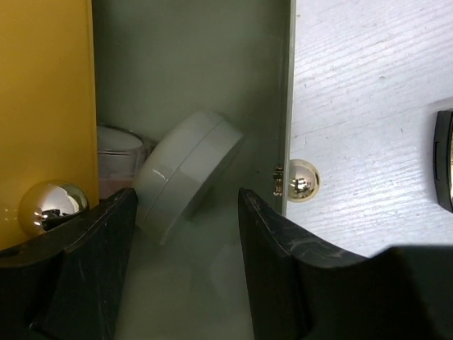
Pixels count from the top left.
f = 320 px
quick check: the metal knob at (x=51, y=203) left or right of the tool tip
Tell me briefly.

Left, that's it.

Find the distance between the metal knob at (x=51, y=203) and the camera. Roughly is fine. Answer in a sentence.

The depth is 11 cm.

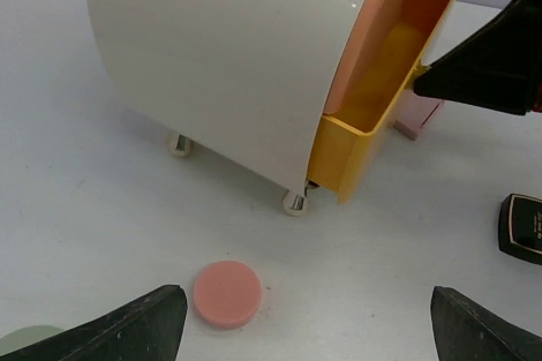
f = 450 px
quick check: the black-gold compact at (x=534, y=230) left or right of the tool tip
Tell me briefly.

Right, that's it.

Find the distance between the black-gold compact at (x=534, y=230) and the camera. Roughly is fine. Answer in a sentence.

The depth is 45 cm.

